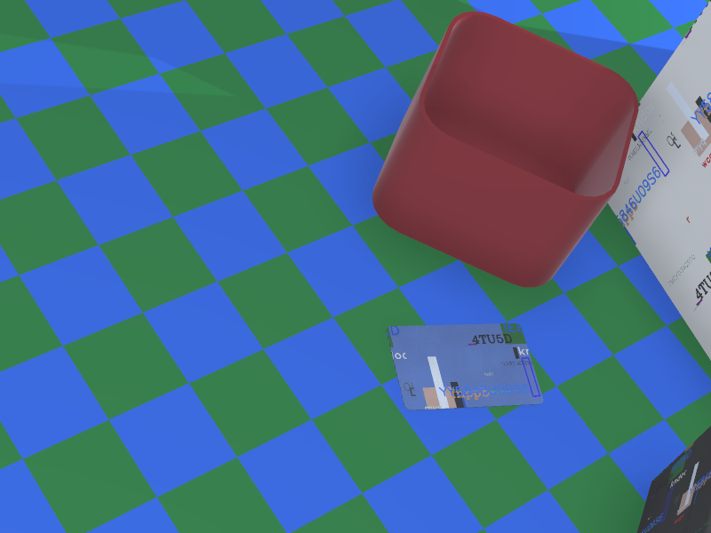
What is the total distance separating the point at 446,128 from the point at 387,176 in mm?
89

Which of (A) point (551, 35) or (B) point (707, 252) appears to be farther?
(A) point (551, 35)

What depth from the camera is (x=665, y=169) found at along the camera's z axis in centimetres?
82.9

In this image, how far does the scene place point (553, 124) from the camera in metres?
0.865

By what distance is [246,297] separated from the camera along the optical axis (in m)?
0.761

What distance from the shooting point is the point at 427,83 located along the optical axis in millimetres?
770

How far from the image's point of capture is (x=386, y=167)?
808mm

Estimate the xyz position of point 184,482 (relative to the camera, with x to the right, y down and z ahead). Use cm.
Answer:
(-8.6, 10.9, 68.7)

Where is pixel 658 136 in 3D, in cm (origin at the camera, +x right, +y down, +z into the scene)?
(18.4, -7.9, 82.8)

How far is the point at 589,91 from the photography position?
0.836 metres

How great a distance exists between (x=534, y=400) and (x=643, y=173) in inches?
6.69

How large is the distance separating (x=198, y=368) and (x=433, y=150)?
17.8cm

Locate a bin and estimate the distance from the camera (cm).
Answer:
[518,124], 87.4 cm

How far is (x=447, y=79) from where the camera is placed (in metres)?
0.861

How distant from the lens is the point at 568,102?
848 millimetres

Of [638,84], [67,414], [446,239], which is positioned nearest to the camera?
[67,414]

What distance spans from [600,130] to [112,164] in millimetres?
301

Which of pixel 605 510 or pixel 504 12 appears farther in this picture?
pixel 504 12
